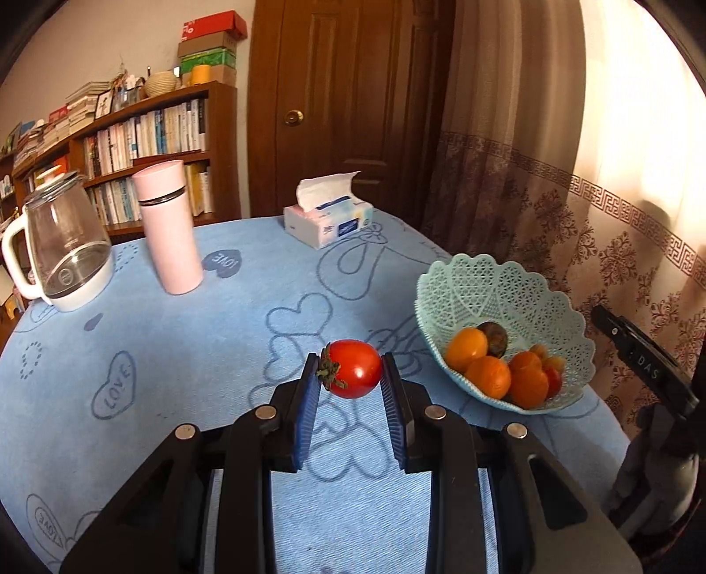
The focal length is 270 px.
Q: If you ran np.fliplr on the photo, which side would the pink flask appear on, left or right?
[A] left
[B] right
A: [B]
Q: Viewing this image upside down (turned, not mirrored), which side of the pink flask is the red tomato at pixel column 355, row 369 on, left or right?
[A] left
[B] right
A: [A]
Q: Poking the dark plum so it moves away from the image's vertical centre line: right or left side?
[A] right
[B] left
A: [B]
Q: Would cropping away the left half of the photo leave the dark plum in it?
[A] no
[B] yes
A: [B]
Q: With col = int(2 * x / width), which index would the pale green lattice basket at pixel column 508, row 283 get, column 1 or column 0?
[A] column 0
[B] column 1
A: [B]
